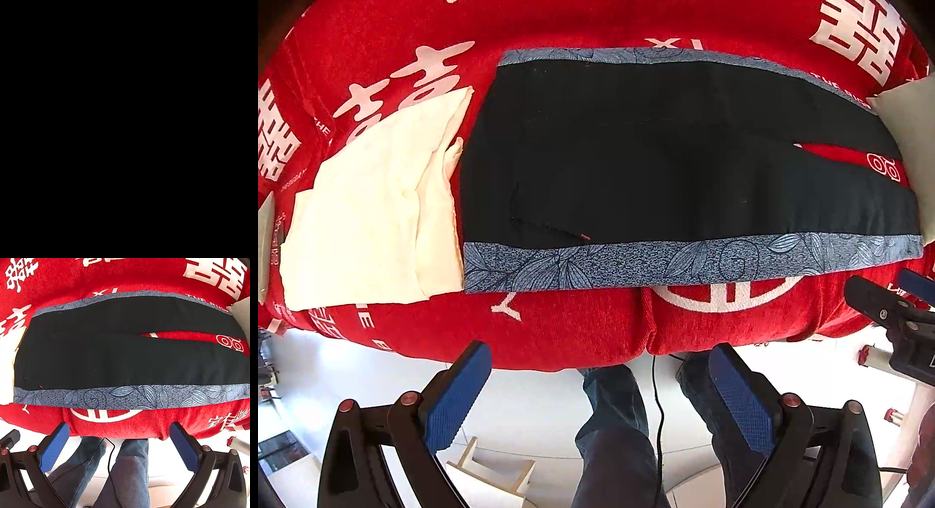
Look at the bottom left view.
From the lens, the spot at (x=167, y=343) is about 0.251 metres away.
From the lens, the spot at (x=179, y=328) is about 0.265 metres away.
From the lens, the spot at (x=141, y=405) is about 0.244 metres away.
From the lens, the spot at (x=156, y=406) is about 0.241 metres away.
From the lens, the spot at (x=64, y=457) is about 0.652 metres away.
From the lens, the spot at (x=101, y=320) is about 0.277 metres away.
